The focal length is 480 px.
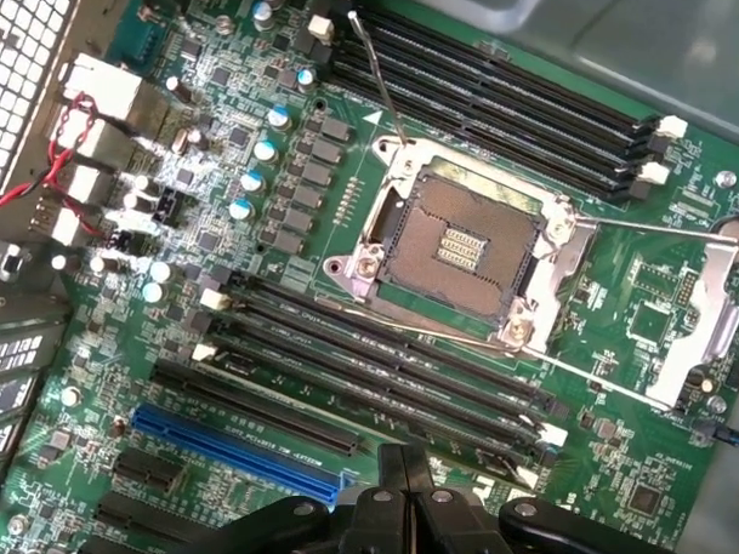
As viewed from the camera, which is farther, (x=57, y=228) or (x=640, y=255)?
(x=640, y=255)

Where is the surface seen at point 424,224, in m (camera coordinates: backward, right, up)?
(-0.207, 0.024, 0.023)

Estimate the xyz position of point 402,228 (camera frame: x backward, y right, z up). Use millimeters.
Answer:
(-206, 14, 21)

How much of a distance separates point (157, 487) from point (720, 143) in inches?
11.38

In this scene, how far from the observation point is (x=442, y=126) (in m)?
0.205

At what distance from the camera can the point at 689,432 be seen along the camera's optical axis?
21.5 centimetres

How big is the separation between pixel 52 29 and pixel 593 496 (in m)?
0.282

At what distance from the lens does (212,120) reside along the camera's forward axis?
20.4cm

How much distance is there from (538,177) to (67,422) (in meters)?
0.231

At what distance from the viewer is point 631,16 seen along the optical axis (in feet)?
0.556

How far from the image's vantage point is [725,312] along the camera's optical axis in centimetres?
15.2

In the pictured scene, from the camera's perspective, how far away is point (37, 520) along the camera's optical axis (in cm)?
20.2

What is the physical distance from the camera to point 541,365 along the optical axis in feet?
0.696

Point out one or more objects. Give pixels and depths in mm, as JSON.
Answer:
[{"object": "open processor socket", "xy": [465, 241], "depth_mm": 210}]

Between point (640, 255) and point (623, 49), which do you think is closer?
point (623, 49)

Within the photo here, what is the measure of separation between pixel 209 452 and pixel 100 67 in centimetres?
15.5

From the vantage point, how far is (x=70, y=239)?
0.186m
